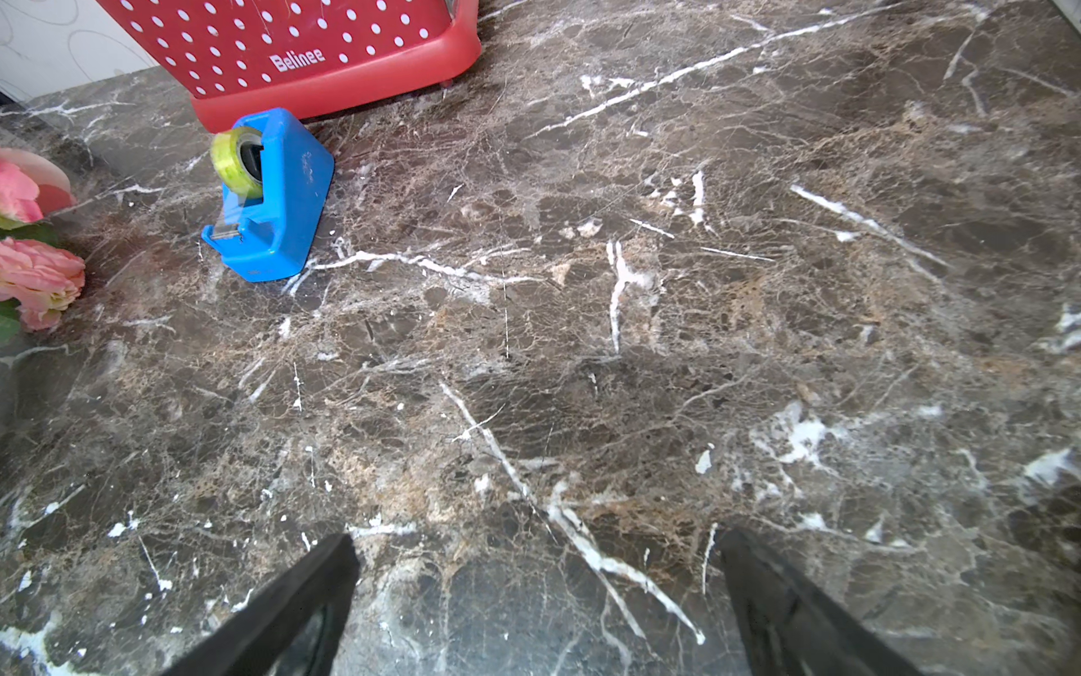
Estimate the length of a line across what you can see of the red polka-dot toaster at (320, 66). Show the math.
Actual size ~ 25.5 cm
Edges: (161, 66), (471, 66)
Apparent size = 471 - 161 = 310 px
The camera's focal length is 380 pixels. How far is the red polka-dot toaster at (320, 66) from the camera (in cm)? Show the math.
Distance = focal length * actual size / apparent size = 380 * 25.5 / 310 = 31.3 cm
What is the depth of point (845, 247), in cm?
21.0
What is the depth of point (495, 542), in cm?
18.9
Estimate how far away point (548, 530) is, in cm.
18.6
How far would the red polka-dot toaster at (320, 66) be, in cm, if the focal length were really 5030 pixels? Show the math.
Distance = focal length * actual size / apparent size = 5030 * 25.5 / 310 = 413.8 cm
